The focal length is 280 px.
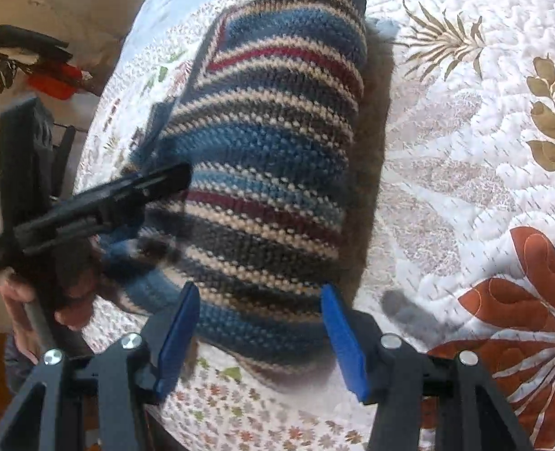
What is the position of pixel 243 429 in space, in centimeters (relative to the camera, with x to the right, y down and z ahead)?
(-3.0, 19.7, 21.6)

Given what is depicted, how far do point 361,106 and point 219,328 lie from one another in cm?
18.5

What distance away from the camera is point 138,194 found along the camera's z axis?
15.1 cm

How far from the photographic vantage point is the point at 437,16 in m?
0.16

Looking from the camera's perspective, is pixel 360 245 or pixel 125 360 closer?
pixel 125 360

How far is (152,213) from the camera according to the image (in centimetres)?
19.5

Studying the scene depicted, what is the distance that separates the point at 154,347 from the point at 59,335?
0.540 ft

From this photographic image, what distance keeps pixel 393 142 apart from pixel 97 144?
2.461ft

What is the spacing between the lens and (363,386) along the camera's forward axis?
2.65 inches

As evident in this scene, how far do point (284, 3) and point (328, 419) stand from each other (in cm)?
31.0

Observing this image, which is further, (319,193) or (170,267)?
(170,267)

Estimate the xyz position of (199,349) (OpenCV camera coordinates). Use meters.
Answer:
(-0.082, 0.133, 0.268)

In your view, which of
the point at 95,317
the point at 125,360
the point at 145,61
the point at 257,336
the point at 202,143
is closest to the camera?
the point at 125,360

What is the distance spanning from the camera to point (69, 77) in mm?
1478

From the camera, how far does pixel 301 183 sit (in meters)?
0.14

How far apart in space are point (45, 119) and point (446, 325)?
32.3 centimetres

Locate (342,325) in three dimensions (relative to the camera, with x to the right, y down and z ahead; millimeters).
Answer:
(24, 36, 93)

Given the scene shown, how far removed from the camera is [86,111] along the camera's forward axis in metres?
1.79

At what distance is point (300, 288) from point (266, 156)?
0.07 m

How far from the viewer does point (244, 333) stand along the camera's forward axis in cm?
14.6

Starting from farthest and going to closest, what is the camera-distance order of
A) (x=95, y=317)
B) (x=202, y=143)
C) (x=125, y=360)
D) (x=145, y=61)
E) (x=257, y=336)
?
(x=145, y=61) > (x=95, y=317) > (x=202, y=143) > (x=257, y=336) > (x=125, y=360)

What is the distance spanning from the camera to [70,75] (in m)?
1.48

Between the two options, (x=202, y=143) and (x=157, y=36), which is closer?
(x=202, y=143)
